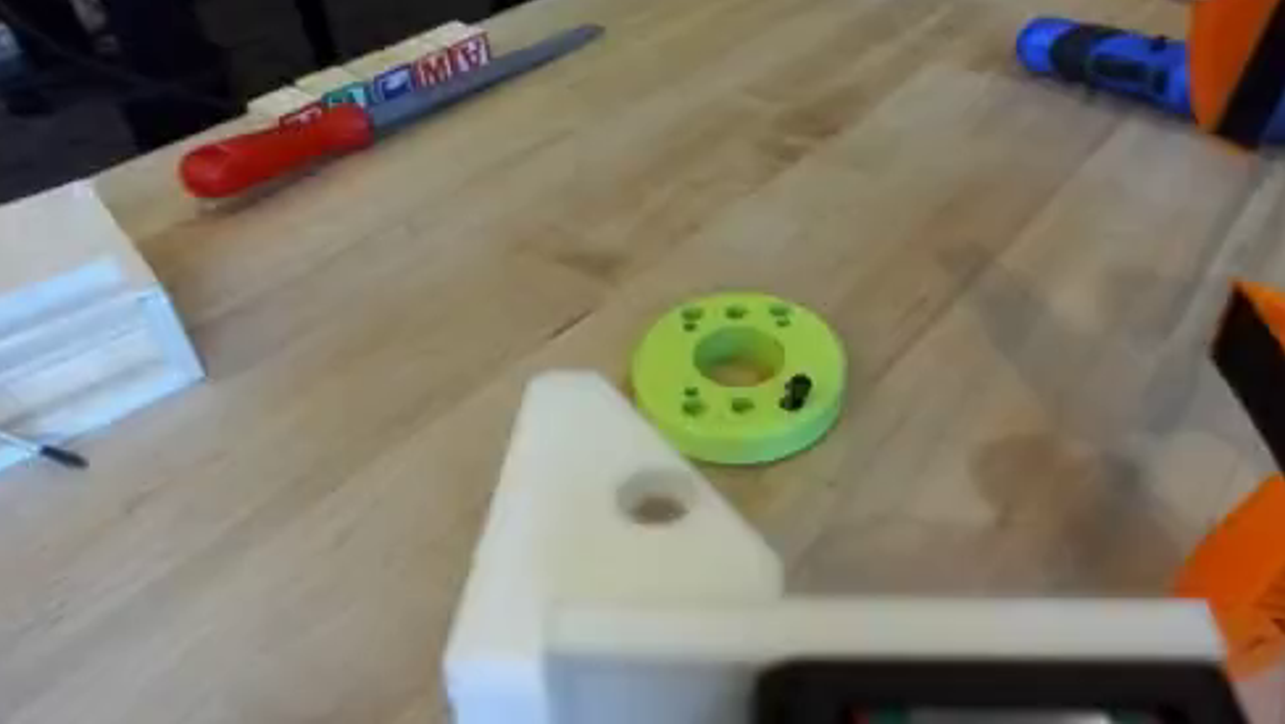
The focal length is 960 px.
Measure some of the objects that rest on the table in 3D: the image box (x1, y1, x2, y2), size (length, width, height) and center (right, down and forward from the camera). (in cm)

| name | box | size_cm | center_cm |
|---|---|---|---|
| lime green plastic disc | [632, 292, 845, 466] | [8.4, 8.4, 2.5] | [4.0, 0.7, 39.7] |

